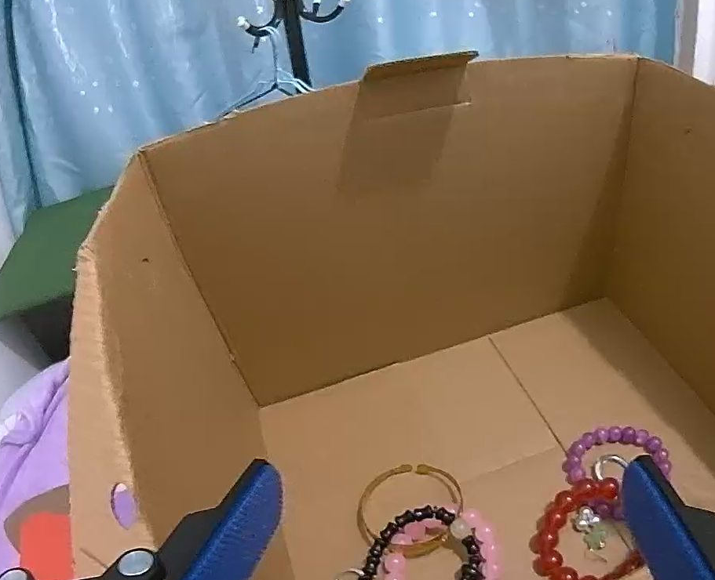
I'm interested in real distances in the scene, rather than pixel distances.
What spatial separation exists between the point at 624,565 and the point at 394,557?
133 mm

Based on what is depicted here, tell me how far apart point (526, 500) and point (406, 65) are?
0.837 ft

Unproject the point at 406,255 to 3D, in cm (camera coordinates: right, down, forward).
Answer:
(3.1, -2.2, 30.8)

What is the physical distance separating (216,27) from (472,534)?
1.116 meters

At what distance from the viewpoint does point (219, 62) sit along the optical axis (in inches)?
39.92

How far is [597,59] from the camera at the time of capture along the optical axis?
25.1 centimetres

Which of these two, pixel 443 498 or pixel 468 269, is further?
pixel 468 269

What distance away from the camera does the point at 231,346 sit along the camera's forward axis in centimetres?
31.5

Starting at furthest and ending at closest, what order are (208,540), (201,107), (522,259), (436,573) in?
(201,107) → (522,259) → (436,573) → (208,540)

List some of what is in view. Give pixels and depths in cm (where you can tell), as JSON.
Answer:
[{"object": "purple bead bracelet", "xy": [612, 436]}, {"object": "red bead bracelet", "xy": [553, 555]}, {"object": "small charm", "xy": [589, 521], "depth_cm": 23.2}, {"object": "black bead bracelet", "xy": [381, 551]}, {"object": "colourful patterned cover", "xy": [30, 529]}, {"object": "gold bangle", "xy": [377, 488]}]

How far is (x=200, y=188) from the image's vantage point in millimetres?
249

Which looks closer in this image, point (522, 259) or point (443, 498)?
point (443, 498)

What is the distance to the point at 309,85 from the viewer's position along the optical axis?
2.868 feet

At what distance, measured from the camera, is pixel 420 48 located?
107.4 cm

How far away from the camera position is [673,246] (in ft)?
0.906

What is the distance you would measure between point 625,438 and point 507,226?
16.2 cm

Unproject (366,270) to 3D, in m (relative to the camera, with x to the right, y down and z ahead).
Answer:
(0.005, -0.012, 0.307)

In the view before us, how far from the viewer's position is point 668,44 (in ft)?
3.784
